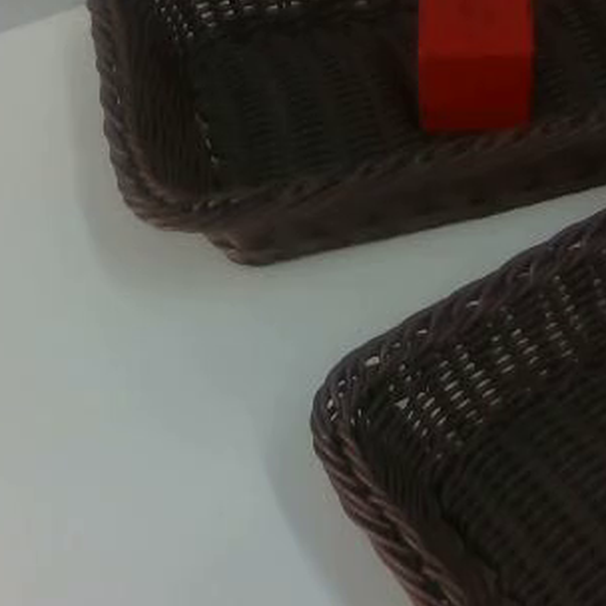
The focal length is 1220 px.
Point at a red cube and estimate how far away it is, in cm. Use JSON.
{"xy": [475, 10], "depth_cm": 53.2}
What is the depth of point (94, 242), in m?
0.581
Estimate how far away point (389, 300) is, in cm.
54.3
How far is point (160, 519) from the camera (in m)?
0.499
